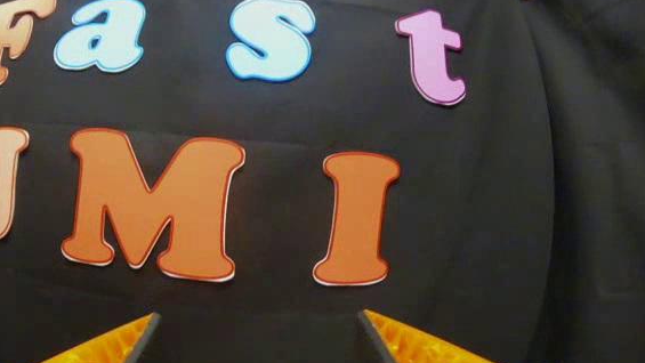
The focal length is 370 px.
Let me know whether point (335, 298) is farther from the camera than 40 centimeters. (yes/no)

Yes.

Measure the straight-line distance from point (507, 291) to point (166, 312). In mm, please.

The distance is about 753 millimeters.

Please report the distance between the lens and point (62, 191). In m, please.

The depth is 0.626 meters.

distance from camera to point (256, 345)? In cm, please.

Looks like 65.6 centimeters.

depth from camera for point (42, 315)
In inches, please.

Depth: 22.8 inches.

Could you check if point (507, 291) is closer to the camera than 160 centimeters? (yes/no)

Yes.

